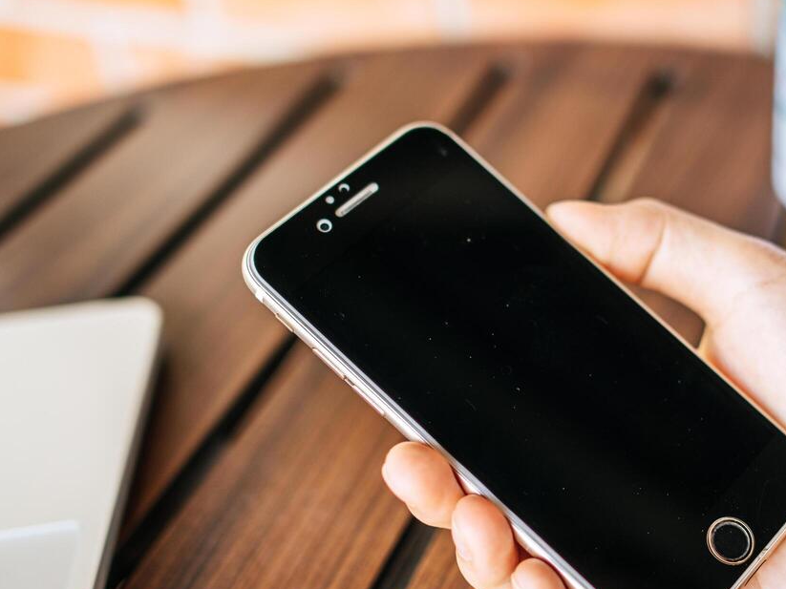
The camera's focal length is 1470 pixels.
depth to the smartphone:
34.4 cm.
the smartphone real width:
5.8 cm.
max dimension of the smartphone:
13.5 cm.
